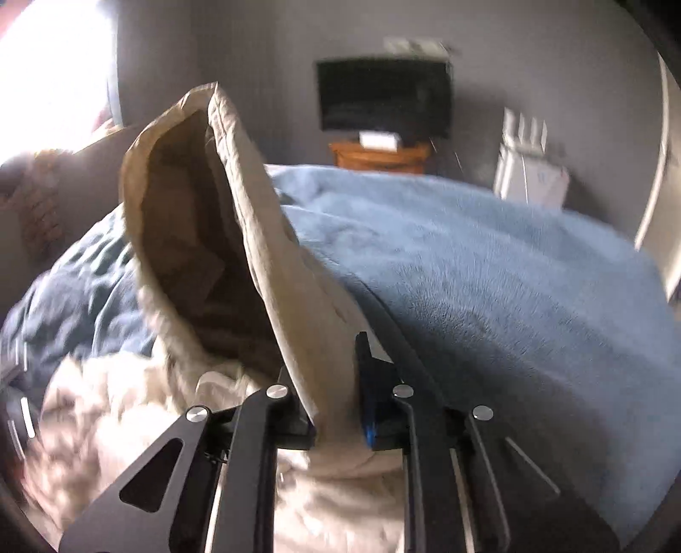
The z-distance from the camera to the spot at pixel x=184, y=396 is 171 mm.
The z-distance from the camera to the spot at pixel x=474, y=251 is 325 mm.
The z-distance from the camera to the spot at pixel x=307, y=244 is 403 mm.
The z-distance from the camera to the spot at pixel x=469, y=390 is 218 mm.
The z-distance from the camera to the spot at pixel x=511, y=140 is 954 mm.
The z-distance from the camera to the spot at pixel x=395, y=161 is 1070 mm.
